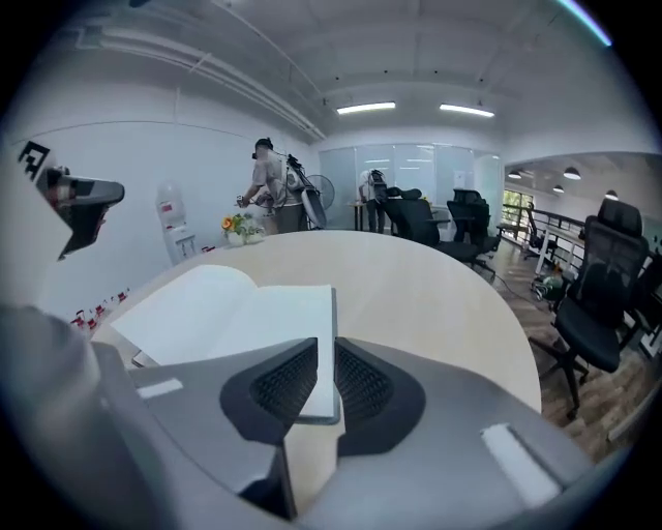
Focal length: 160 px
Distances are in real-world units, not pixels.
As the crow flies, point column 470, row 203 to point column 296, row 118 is 345 cm.
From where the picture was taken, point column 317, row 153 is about 404 cm away.
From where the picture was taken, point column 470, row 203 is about 122 cm away.
